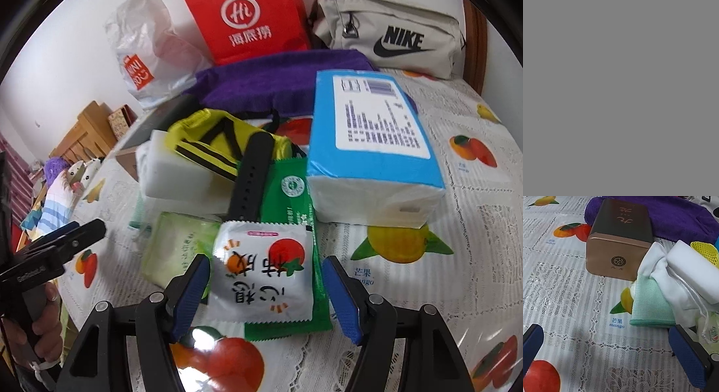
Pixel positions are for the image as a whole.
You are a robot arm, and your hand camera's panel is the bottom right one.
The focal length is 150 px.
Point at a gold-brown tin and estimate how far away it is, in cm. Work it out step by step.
Pixel: (621, 240)
Edge pixels: (589, 233), (650, 246)
Apparent span = sqrt((650 - 589)**2 + (246 - 233)**2) = 62 px
Actual span ~ 7.1 cm
Depth = focal length * actual span / apparent span = 150 * 7.1 / 62 = 17.2 cm
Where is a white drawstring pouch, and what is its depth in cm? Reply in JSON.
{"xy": [672, 289], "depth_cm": 15.3}
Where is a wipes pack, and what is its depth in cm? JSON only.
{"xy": [716, 335], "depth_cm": 12.2}
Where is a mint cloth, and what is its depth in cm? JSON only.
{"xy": [647, 305], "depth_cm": 16.2}
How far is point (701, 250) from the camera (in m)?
0.16
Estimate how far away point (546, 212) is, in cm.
29.8
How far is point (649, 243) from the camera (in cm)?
16.3
